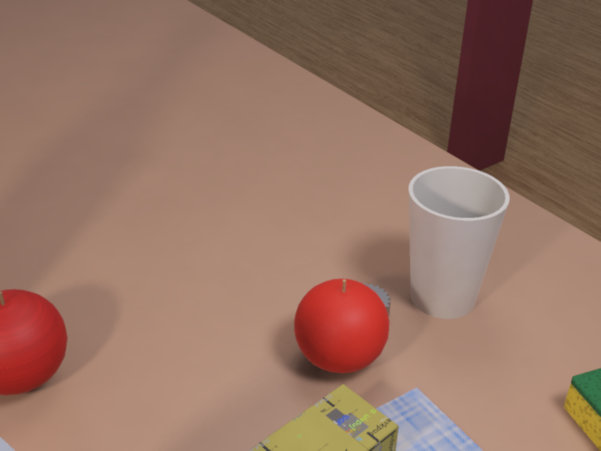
Question: What's the depth of the cup at [450, 240] in this frame (metres)?
Answer: 0.626 m

Question: is the point at [154, 270] closer than 0.3 m to the camera
True or false?
Answer: false

Question: For this image, determine the depth of the point at [406, 219]. (in metres)
Answer: 0.797 m

Question: The point at [599, 207] or the point at [125, 443]: which one is nearer the camera?
Answer: the point at [125, 443]

Question: depth of the point at [18, 327]
(in metres)
Answer: 0.569 m

Question: what is distance of the point at [599, 207] to the camera
(in metres)
Answer: 2.059 m

Question: Report the depth value at the point at [37, 319]. (in metres)
Answer: 0.578 m

